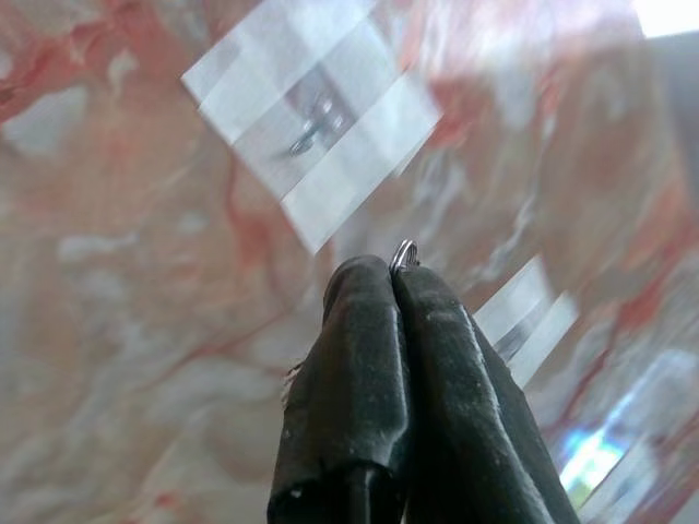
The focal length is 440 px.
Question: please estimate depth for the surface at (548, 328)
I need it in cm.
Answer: 33.8cm, roughly.

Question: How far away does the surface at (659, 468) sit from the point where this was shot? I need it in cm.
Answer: It's roughly 48.2cm from the lens.

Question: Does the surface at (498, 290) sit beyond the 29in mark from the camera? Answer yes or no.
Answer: no

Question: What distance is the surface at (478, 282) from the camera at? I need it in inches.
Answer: The depth is 11.5in.

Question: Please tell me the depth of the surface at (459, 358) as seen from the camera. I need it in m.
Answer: The depth is 0.061m.

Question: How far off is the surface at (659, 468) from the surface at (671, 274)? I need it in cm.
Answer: I'd say 24.3cm.

